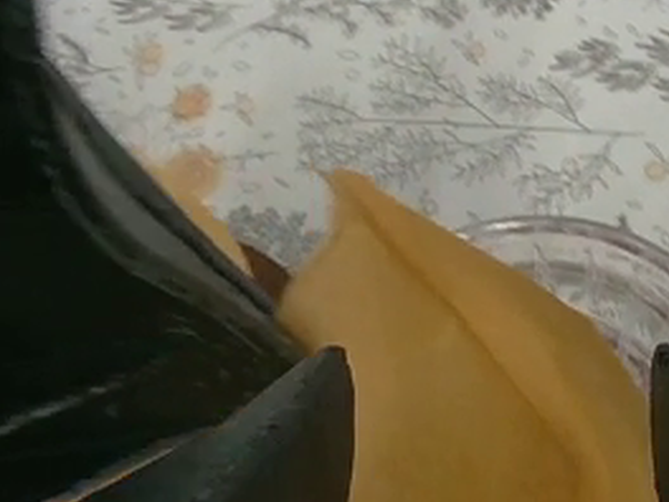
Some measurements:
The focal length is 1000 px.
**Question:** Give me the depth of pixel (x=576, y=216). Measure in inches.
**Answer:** roughly 17.4in

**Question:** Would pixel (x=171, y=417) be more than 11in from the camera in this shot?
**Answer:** no

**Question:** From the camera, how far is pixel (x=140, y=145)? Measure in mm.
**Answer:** roughly 519mm

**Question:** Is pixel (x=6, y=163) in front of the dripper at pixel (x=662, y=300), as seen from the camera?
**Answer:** yes

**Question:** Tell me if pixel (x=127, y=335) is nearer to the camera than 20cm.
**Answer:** yes

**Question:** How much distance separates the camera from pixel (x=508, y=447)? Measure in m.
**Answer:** roughly 0.197m

